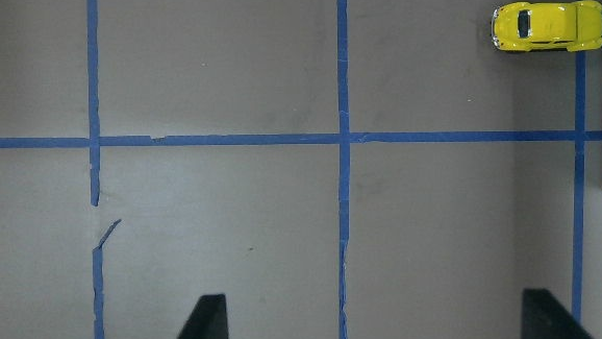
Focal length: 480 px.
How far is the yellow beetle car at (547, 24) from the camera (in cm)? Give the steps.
True size ≈ 4.3 cm
Edges: (547, 3), (547, 49)
Size in pixels = 49 − 3 = 46 px
Depth = focal length × true size ÷ size in pixels = 480 × 4.3 ÷ 46 = 44.9 cm
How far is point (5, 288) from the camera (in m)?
0.479
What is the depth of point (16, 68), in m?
0.470
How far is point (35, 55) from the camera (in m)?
0.470
